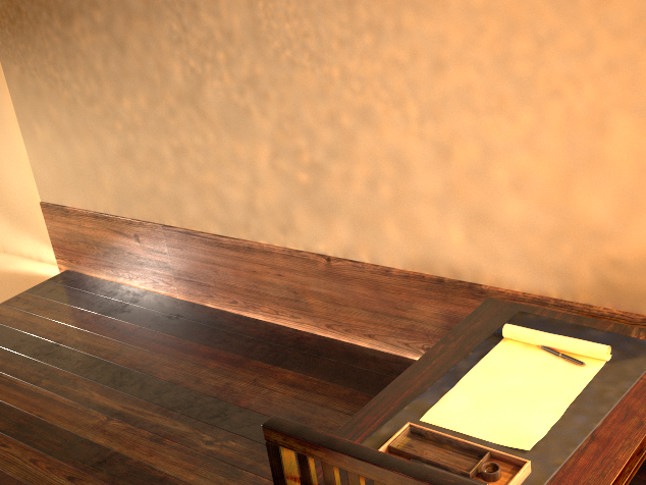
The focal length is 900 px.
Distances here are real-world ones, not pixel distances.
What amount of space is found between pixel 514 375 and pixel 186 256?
1673 mm

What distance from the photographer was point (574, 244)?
2.41m

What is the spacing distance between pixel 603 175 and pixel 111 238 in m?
2.16

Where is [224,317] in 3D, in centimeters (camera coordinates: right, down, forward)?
(-37, 28, 339)

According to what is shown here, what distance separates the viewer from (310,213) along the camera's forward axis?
2.98 meters

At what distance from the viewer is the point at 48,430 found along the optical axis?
2838mm

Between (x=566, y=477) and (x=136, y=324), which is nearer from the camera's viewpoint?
(x=566, y=477)

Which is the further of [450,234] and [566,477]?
[450,234]

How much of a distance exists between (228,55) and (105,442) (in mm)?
1277

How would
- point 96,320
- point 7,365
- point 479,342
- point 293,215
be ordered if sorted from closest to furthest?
point 479,342
point 293,215
point 7,365
point 96,320

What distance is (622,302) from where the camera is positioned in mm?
2385

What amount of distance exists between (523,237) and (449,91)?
451 mm

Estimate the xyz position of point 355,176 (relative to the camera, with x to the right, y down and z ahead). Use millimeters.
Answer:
(99, -202, 2796)

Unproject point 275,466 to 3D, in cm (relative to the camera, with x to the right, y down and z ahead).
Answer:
(-10, 46, 184)

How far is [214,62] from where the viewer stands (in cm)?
298

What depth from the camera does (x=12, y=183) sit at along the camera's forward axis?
419cm

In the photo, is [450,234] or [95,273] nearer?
[450,234]

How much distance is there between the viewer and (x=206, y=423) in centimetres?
275

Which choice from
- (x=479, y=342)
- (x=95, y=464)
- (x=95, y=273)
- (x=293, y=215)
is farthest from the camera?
(x=95, y=273)

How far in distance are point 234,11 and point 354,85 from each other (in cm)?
48

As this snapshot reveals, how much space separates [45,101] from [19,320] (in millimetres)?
889

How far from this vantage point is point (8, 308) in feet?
12.3

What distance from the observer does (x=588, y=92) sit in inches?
87.4
